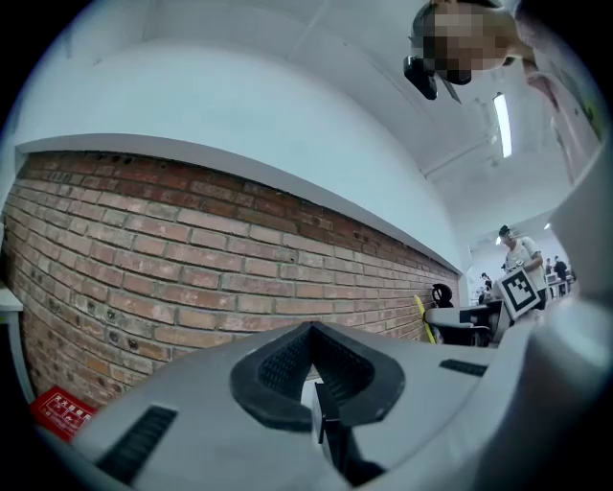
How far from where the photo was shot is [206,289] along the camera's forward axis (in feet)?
1.182

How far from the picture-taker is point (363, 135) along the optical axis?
89.3 centimetres

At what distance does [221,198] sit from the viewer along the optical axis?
446mm

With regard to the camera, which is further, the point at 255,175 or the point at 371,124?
the point at 371,124

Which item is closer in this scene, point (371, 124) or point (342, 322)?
point (342, 322)

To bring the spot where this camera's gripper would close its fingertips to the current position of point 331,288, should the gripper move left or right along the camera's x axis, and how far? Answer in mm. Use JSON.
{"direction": "right", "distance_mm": 88}

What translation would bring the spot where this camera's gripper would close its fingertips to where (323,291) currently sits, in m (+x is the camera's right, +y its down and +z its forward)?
(0.051, 0.119, 0.437)

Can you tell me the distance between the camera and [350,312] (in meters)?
0.582

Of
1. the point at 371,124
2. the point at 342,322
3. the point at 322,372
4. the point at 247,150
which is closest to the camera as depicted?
the point at 322,372

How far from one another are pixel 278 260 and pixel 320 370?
0.422 metres

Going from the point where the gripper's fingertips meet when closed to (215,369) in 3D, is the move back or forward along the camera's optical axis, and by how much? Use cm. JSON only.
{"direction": "back", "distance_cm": 6.4}

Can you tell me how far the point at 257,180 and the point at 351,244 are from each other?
0.501 m

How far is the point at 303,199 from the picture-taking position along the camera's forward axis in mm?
615

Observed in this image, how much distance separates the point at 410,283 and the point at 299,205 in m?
0.953

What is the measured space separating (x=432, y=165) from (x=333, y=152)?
6.961 ft

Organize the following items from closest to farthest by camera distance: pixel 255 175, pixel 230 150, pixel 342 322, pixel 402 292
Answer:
pixel 230 150 → pixel 255 175 → pixel 342 322 → pixel 402 292

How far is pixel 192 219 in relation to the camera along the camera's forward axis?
384 millimetres

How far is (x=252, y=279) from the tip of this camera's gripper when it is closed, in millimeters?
375

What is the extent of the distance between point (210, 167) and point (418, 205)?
1.475 metres

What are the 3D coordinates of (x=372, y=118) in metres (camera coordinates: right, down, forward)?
(0.756, -1.521, 1.288)

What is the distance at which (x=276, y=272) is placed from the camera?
478 mm

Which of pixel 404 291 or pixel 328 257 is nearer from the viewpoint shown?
pixel 328 257

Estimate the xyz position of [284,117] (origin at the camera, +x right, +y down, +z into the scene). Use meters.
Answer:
(-0.103, -0.576, 0.511)

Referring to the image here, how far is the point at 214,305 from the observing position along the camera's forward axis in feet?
1.171

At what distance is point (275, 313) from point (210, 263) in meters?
0.256

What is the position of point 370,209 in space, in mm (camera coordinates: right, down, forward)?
(281, -169, 613)

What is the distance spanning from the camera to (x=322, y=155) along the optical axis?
549 mm
